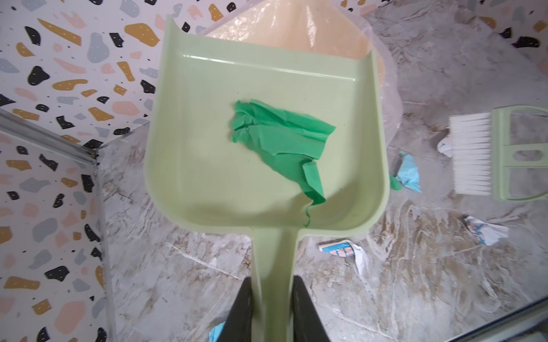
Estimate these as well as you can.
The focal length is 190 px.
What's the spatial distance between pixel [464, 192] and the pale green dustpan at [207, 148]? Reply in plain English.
Between pixel [464, 192] and the pale green dustpan at [207, 148], the distance is 34.0 cm.
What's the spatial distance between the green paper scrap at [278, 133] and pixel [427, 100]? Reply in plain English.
Between the green paper scrap at [278, 133] and pixel [427, 100], the distance is 52.6 cm.
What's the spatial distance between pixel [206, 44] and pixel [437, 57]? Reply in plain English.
Between pixel [206, 44] and pixel [437, 57], the distance is 62.9 cm.
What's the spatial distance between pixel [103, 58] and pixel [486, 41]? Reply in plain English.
Between pixel [103, 58] and pixel [486, 41], the distance is 90.9 cm.
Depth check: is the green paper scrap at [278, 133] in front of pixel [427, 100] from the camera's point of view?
Yep
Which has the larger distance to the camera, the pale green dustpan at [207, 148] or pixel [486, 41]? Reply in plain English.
Of the pale green dustpan at [207, 148] and pixel [486, 41], the one farther from the camera is pixel [486, 41].
